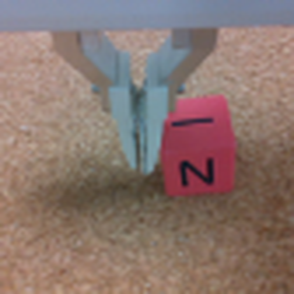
The pink block has a width of 31 mm.
A ruler laid along the pink block would read about 46 mm.
The pink block has a depth from the camera of 165 mm.
